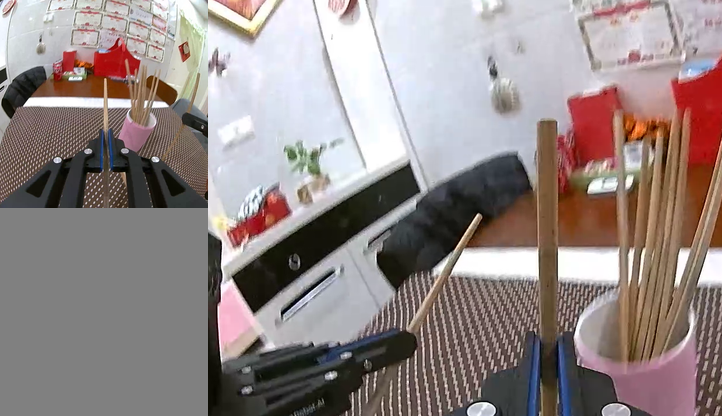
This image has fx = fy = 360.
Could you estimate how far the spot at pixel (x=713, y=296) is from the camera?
The depth is 0.315 m.

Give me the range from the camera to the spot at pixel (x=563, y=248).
Depth: 0.550 m.

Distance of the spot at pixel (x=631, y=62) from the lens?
Estimated at 0.864 m.

